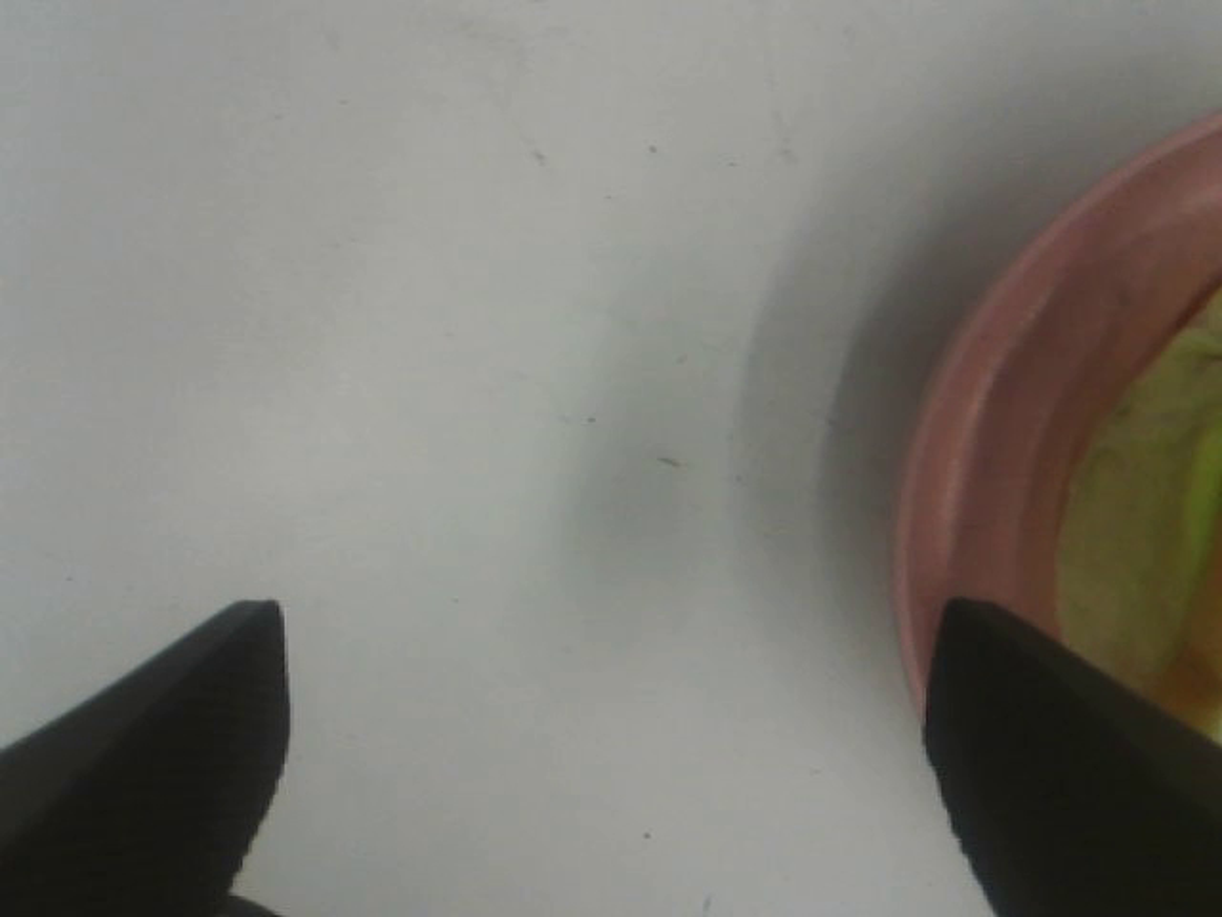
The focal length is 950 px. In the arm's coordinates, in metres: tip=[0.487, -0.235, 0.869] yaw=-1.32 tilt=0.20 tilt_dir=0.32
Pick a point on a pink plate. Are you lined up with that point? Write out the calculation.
Pink plate: at (1096, 295)
Going straight down, the gripper lands at: (607, 464)
Offset right in the picture ≈ 0.114 m
Offset up in the picture ≈ 0.044 m
Picture right, in the arm's axes = (cos(yaw), sin(yaw)) = (cos(-1.32), sin(-1.32)) = (0.248, -0.969)
Picture up, in the arm's axes = (-sin(yaw), cos(yaw)) = (0.969, 0.248)
Move = offset right × picture right + offset up × picture up = 0.114 × (0.248, -0.969) + 0.044 × (0.969, 0.248) = (0.071, -0.100) m
Target = tip + move = (0.487, -0.235) + (0.071, -0.100) = (0.558, -0.335) m
Distance to move = √(0.071² + (-0.100)²) = 0.123 m
Lined up (within 0.02 m)? 0.123 ≥ 0.02, so no
